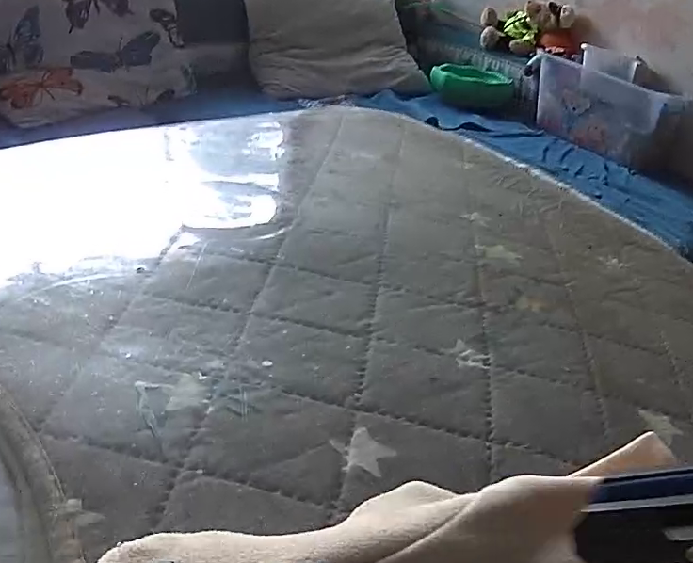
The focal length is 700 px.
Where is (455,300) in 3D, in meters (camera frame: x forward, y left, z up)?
(0.362, -0.056, -0.009)

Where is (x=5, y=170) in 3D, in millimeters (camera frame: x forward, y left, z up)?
(445, 232, 85)

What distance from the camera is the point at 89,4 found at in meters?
1.724

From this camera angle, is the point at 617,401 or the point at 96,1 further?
the point at 96,1

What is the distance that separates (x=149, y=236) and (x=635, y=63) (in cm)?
188.2

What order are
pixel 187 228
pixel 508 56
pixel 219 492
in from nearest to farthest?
pixel 219 492
pixel 187 228
pixel 508 56

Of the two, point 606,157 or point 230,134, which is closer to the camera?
point 230,134

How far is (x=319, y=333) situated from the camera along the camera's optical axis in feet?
1.025

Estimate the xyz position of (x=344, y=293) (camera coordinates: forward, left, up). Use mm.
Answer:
(351, 1, -6)

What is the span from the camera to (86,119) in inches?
66.86

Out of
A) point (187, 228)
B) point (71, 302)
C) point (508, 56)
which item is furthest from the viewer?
point (508, 56)

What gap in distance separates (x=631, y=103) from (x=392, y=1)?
3.047ft

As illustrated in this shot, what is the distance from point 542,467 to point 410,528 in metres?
0.090

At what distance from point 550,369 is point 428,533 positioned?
0.159m

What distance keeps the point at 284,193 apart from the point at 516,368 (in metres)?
0.209

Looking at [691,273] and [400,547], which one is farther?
[691,273]

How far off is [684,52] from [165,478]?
2.184 m

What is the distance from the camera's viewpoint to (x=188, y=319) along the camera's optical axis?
30.6 centimetres

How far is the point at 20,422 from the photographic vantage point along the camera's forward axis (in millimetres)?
229

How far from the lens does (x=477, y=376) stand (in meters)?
0.303

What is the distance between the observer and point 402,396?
278mm

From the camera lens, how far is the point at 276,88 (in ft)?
6.829

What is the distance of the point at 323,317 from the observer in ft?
1.065
